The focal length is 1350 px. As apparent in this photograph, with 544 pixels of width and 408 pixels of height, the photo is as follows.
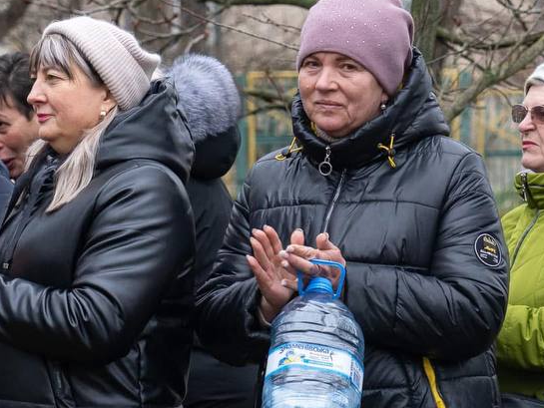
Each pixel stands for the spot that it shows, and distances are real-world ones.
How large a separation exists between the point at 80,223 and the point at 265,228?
0.43 metres

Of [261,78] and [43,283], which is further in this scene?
[261,78]

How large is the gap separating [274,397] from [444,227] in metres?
0.56

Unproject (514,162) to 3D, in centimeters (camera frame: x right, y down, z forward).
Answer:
(302, -52, 1674)

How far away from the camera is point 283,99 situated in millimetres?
5869

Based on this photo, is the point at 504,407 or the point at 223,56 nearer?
the point at 504,407

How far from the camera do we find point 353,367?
2.90 meters

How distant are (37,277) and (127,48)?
622 millimetres

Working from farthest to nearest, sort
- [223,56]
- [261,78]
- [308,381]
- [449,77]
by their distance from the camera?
[223,56]
[261,78]
[449,77]
[308,381]

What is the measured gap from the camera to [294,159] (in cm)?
330

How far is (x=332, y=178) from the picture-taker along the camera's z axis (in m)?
3.20

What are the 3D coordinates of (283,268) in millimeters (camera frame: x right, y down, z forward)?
(27, 143, 2995)

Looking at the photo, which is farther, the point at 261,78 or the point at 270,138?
the point at 270,138

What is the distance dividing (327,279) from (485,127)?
13.4m

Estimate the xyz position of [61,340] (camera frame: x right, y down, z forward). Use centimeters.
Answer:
(-46, 30, 299)

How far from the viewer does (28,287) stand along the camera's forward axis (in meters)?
3.07

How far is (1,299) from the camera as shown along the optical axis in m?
3.06

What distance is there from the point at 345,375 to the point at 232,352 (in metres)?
0.44

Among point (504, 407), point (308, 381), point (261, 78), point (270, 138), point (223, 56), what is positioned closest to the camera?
point (308, 381)

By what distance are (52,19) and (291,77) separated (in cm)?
270

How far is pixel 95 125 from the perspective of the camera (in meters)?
3.32

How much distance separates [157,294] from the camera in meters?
3.08

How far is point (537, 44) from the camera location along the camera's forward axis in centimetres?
505
